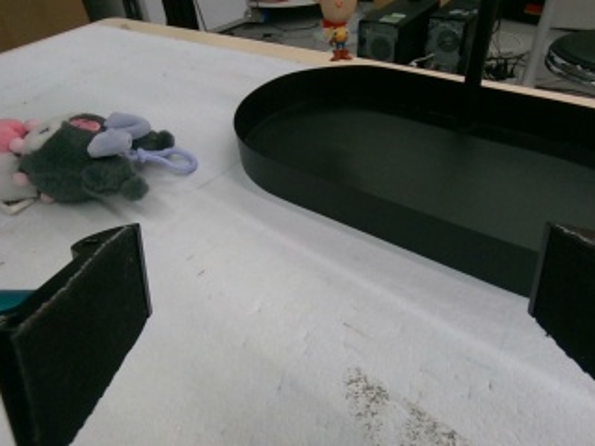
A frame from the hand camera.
* **the spot at pixel (x=378, y=225)/the spot at pixel (x=527, y=67) closer to camera:** the spot at pixel (x=378, y=225)
* **the black oval tray at (x=385, y=218)/the spot at pixel (x=242, y=131) closer to camera:** the black oval tray at (x=385, y=218)
* **the spot at pixel (x=417, y=365)/the spot at pixel (x=512, y=38) closer to camera:** the spot at pixel (x=417, y=365)
* **the spot at pixel (x=510, y=253) distance to camera:** 0.187 m
* **distance from the black oval tray at (x=385, y=218) to the spot at pixel (x=527, y=67):** 1.658 m
* **distance from camera to the spot at pixel (x=333, y=285):** 0.210 m
* **Distance (the spot at pixel (x=510, y=253), the spot at pixel (x=333, y=285)):** 0.085 m
